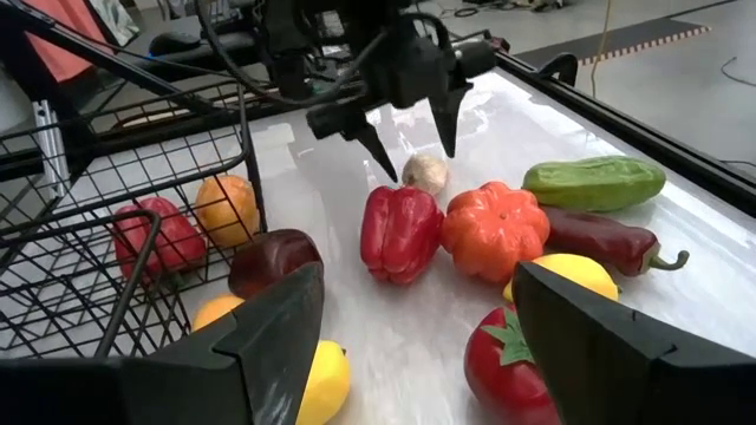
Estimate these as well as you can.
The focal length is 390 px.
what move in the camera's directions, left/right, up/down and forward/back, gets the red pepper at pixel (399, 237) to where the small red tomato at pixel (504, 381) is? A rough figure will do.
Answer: Right by 50 mm, down by 68 mm and back by 109 mm
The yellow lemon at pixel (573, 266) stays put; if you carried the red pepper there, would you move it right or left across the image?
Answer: Right
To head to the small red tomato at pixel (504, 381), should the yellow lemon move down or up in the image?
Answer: Down
